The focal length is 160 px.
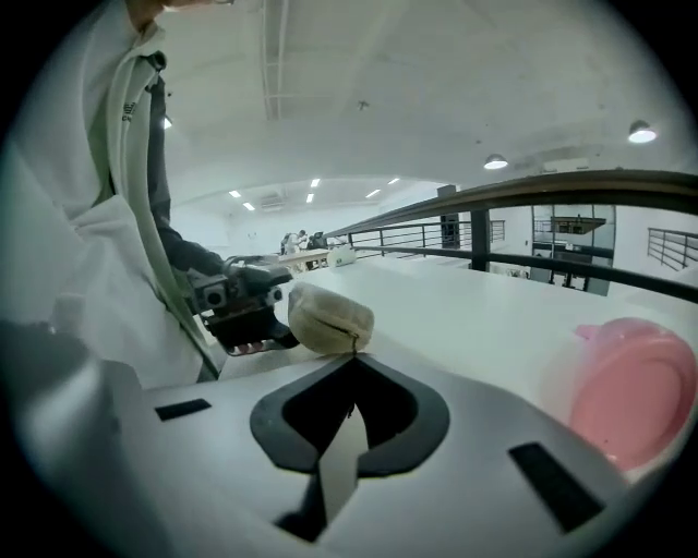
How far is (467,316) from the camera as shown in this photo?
0.227m

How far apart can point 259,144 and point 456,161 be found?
422.2 centimetres

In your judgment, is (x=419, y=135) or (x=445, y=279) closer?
(x=445, y=279)

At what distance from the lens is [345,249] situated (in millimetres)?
848

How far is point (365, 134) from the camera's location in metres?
2.395

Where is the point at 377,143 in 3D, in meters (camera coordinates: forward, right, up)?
(2.588, 0.497, 2.503)

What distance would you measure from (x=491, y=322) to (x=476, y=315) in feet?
0.091

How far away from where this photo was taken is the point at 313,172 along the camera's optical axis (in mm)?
2933

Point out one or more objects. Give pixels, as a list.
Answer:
- railing [524, 191]
- case [326, 316]

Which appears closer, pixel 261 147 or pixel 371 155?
pixel 261 147

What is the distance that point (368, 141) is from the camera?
8.273ft

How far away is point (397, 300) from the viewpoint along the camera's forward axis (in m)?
0.334

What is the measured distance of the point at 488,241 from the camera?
0.470m

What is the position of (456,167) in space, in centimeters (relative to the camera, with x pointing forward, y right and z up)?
(324.9, 261.1, 271.3)

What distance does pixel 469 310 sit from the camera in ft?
0.793

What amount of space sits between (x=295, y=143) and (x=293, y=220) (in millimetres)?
3064

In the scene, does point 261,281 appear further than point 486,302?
No

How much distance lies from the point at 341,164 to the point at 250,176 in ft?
5.898
